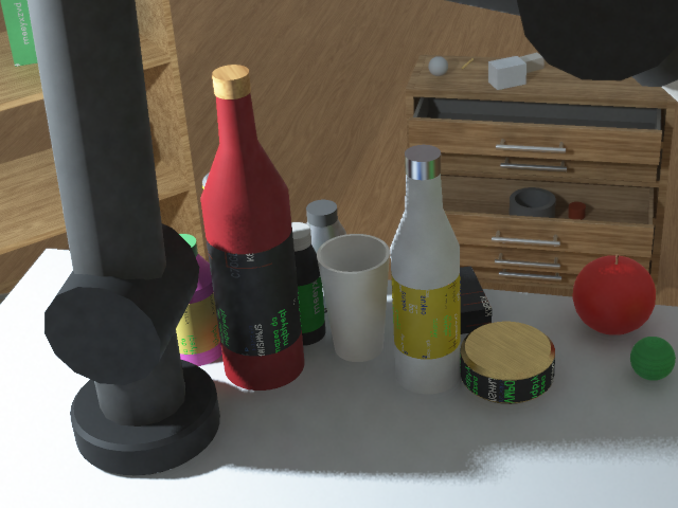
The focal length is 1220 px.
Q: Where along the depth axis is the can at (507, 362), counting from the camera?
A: 1079 mm.
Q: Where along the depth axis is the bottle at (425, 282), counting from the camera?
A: 1037 mm.
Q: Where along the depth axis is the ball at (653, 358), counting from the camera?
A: 1077 mm.
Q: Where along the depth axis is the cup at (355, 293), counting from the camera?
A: 1097 mm.
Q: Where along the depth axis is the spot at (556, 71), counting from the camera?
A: 2632 mm.
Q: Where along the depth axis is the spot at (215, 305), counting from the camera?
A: 1105 mm.
